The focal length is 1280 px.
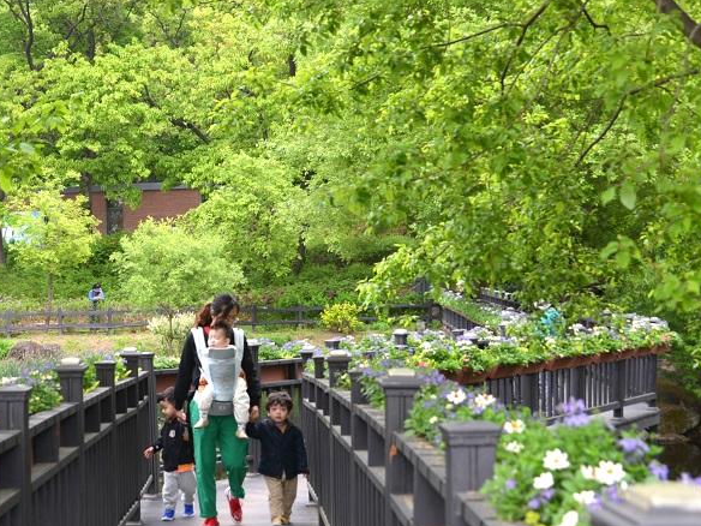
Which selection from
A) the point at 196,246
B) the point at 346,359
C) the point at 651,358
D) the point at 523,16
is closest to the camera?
the point at 346,359

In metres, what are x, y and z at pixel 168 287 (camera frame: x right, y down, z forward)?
(-5.18, 0.70, 36.26)

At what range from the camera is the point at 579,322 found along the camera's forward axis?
631 inches

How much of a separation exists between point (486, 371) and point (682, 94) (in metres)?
4.00

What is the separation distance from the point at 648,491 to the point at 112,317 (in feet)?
122

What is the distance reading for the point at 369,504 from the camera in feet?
19.9

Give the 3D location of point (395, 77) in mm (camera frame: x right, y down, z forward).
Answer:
(330, -1390, 9741)

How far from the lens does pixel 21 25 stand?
46895mm

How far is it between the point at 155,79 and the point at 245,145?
5.18 m

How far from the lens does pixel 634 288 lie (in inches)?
784

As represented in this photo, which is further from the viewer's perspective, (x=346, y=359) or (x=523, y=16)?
(x=523, y=16)

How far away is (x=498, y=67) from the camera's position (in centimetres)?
942

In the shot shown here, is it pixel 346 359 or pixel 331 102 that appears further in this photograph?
pixel 331 102

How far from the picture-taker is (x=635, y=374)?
15886mm

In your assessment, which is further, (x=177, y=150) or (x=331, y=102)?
(x=177, y=150)

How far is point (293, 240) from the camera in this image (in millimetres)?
38821

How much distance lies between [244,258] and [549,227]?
29.5 metres

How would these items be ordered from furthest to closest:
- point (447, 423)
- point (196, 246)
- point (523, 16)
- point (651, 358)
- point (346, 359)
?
1. point (196, 246)
2. point (651, 358)
3. point (523, 16)
4. point (346, 359)
5. point (447, 423)

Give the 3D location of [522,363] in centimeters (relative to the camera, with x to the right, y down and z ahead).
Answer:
(156, 92, 1195)

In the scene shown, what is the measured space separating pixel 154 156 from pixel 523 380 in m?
36.4

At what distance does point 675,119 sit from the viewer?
8.95 m

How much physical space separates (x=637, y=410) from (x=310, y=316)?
2414 centimetres

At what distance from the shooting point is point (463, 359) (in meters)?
10.9
